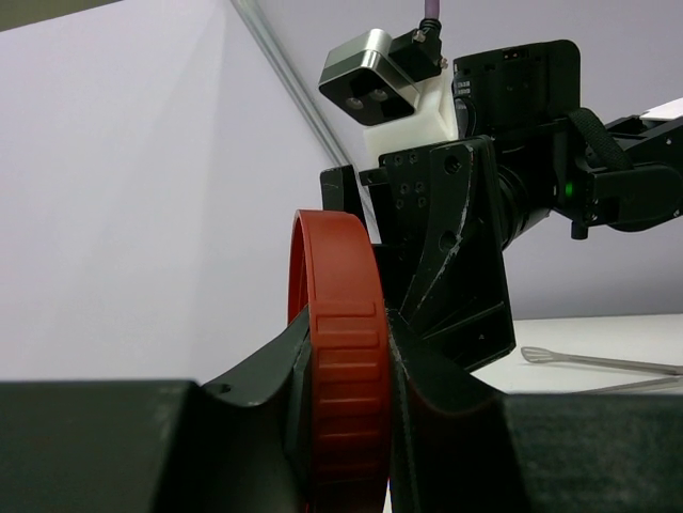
1. I want to know how far the spot at pixel (x=344, y=436) is from the camera. (in mm) Digits only.
98
2. Please report how much more distance separates the camera from the spot at pixel (x=273, y=118) than from the spot at pixel (x=588, y=134). (in mm) Digits only.
627
3. Need depth of the spot at pixel (x=17, y=352) from the camera. (in mm) Digits only.
537
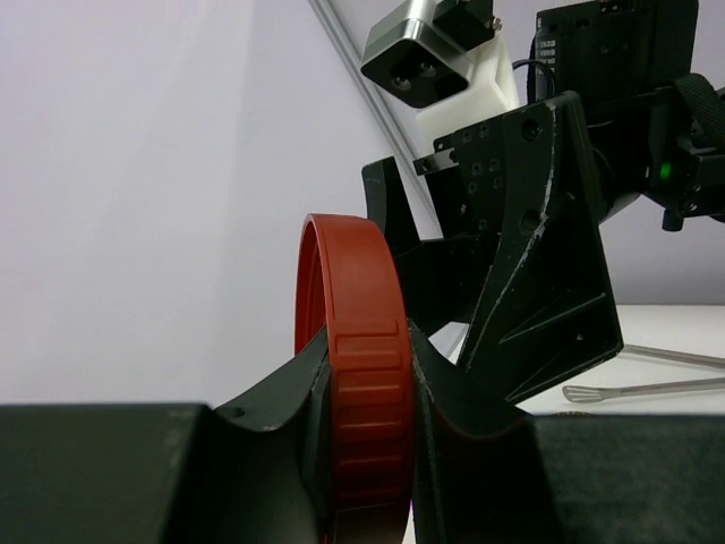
4. I want to know how far the spot at pixel (x=559, y=409) is from the camera. (in mm) Digits only.
711
5. Please report how much more distance separates the camera from the spot at pixel (x=247, y=338) than from the spot at pixel (x=350, y=503). (in mm) Digits only.
609
6. Need depth of the spot at pixel (x=426, y=105) from the camera. (in mm) Digits only.
227
